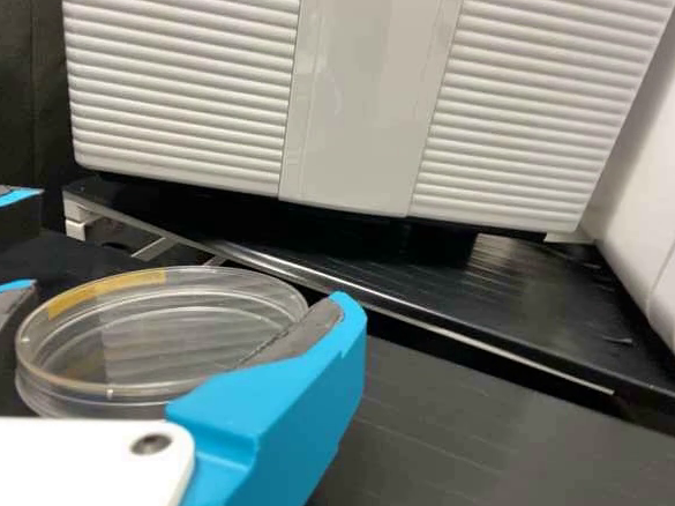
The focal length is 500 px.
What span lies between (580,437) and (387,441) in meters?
0.10

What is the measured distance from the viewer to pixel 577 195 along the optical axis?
0.36 meters

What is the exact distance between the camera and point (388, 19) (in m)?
0.30

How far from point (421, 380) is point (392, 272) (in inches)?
5.04

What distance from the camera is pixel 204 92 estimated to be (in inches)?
12.33

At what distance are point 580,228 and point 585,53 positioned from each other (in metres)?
0.13

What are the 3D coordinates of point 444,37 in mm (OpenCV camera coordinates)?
(64, -129, 303)

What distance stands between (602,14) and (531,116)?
68 millimetres

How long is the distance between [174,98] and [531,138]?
23.2 cm

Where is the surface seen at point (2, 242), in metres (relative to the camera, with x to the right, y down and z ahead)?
(-0.165, -0.005, 0.253)

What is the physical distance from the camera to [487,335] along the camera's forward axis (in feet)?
1.08

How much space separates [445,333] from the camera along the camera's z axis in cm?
33.6

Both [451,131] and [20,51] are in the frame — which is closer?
[451,131]

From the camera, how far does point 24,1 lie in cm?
56.8

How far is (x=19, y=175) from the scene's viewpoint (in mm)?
631

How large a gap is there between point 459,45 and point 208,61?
15.2cm

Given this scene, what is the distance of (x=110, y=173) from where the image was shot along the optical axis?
344mm

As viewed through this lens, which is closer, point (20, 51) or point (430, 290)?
point (430, 290)

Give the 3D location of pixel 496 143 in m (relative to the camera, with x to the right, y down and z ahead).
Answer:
(0.107, -0.073, 0.338)

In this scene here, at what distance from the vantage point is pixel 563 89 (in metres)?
0.32

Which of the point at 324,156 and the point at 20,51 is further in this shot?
the point at 20,51
